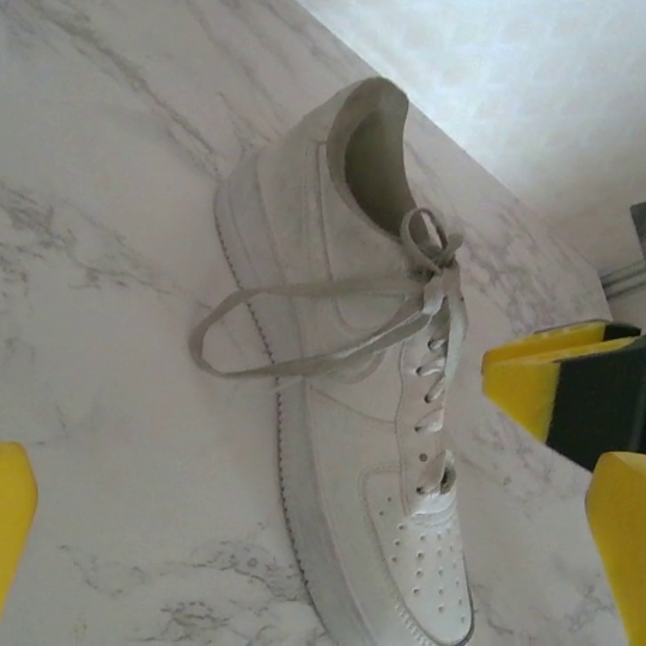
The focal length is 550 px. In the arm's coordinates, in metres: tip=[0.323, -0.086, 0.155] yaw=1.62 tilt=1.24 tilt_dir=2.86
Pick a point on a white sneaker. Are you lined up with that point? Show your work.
White sneaker: at (346, 272)
Going straight down, the gripper lands at: (16, 566)
Gap right in the image ≈ 0.086 m
Gap up in the image ≈ 0.127 m
Image right, in the arm's axes = (cos(yaw), sin(yaw)) = (cos(1.62), sin(1.62)) = (-0.049, 0.999)
Image up, in the arm's axes = (-sin(yaw), cos(yaw)) = (-0.999, -0.049)
Move = gap right × image right + gap up × image up = 0.086 × (-0.049, 0.999) + 0.127 × (-0.999, -0.049) = (-0.131, 0.080) m
Target = tip + move = (0.323, -0.086) + (-0.131, 0.080) = (0.192, -0.006) m
Length of the move = √((-0.131)² + 0.080²) = 0.153 m
Lined up (within 0.02 m)? 0.153 ≥ 0.02, so no
